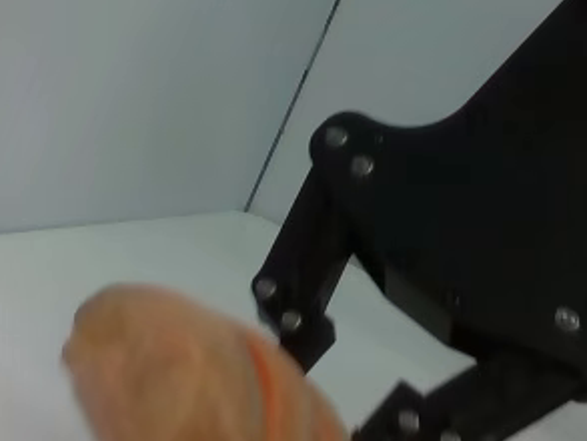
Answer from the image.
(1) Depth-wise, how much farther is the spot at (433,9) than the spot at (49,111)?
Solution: 23.8 cm behind.
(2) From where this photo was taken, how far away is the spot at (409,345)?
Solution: It's about 74.4 cm away.
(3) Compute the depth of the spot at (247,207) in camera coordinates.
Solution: 91.7 cm from the camera.
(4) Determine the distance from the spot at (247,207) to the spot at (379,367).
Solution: Best guess: 26.5 cm.
